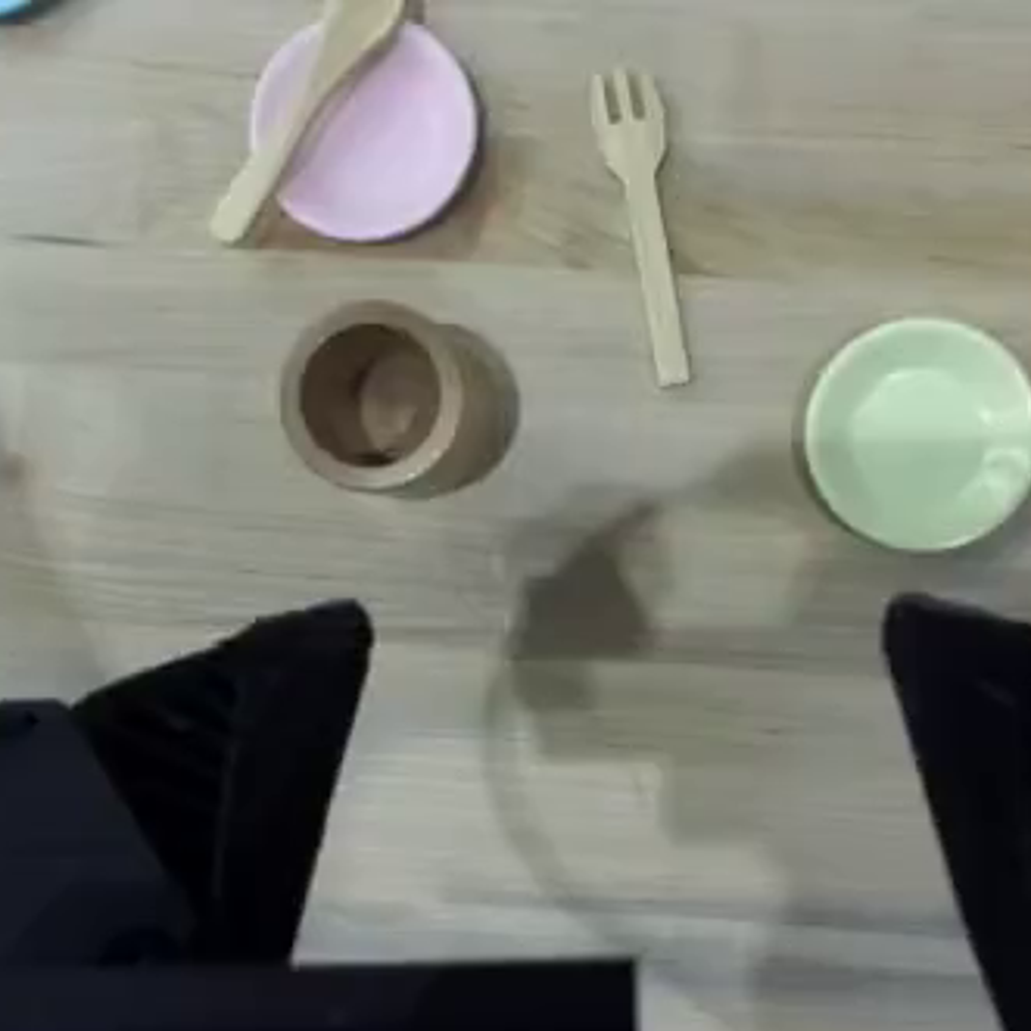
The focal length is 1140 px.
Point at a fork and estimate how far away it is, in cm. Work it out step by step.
Location: (627, 110)
Edges: (618, 70), (684, 336)
Span in the image = sqrt((684 - 618)**2 + (336 - 70)**2) = 274 px
Actual span ~ 9.6 cm
Distance = focal length * actual span / span in the image = 1140 * 9.6 / 274 = 39.9 cm
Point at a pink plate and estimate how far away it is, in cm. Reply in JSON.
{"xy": [387, 160], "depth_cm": 39.9}
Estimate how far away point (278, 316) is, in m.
0.406
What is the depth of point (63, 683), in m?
0.410
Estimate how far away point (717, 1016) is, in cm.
40.0
